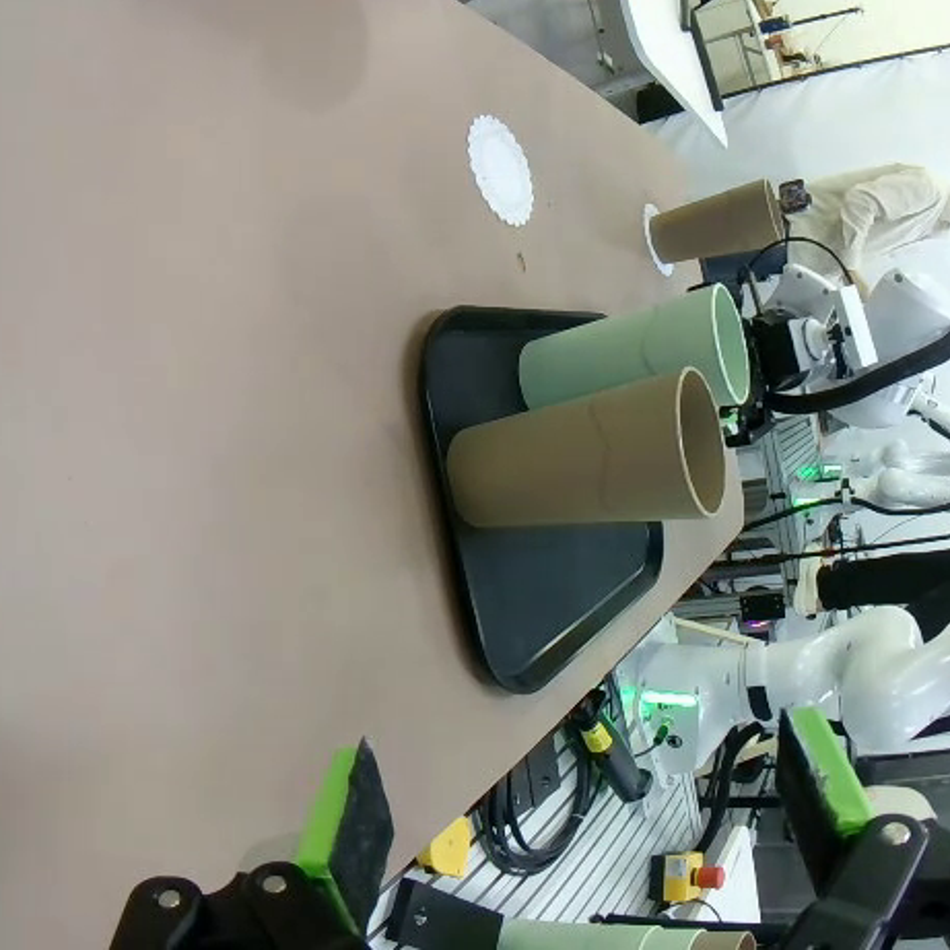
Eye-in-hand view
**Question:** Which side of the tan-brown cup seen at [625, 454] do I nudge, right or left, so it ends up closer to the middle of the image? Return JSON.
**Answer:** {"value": "right"}

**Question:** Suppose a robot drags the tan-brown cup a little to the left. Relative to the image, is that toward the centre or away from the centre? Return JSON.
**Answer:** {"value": "toward the centre"}

